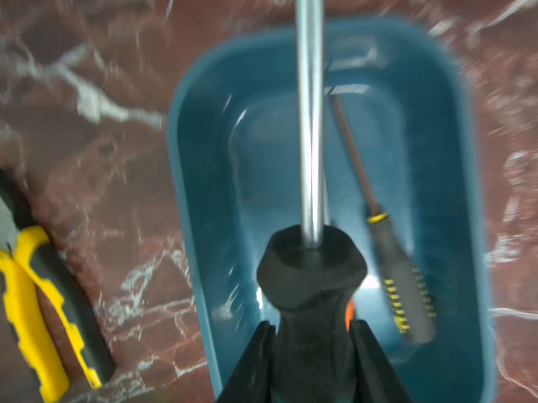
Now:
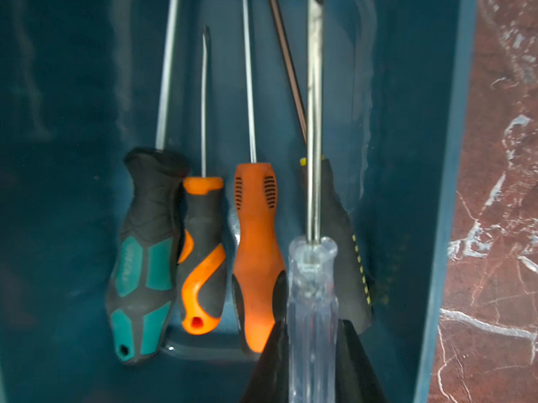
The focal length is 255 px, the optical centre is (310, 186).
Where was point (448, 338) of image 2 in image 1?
[500, 331]
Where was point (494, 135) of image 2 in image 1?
[498, 170]
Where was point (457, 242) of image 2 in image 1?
[489, 254]
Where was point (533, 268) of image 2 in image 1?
out of view
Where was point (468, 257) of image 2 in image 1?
[500, 263]
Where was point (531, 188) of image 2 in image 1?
[537, 202]
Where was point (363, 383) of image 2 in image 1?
on the gripper
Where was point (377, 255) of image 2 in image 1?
[432, 277]
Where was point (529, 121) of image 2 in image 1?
[522, 154]
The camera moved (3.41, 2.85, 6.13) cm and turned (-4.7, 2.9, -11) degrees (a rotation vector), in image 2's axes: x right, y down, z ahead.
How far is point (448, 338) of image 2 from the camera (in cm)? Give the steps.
Same point in image 1: (500, 331)
Lens distortion: small, but non-square pixels can throw off triangulation
Depth by eye: about 17.5 cm
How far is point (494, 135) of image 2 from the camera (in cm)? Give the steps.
Same point in image 1: (498, 170)
Lens distortion: small
With the camera's turn undone = (498, 170) rotated by (4.7, -2.9, 11) degrees = (481, 184)
Shift in y = 184 - 135 = 49 px
Pixels from centre = 184 - 186 = -2 px
Depth = (focal length * move down - pixels from centre * move ahead) / shift = (255 * 2.85 - (-2) * 6.13) / 49 = (726.75 - (-12.26)) / 49 = 739.01 / 49 = 15.1 cm
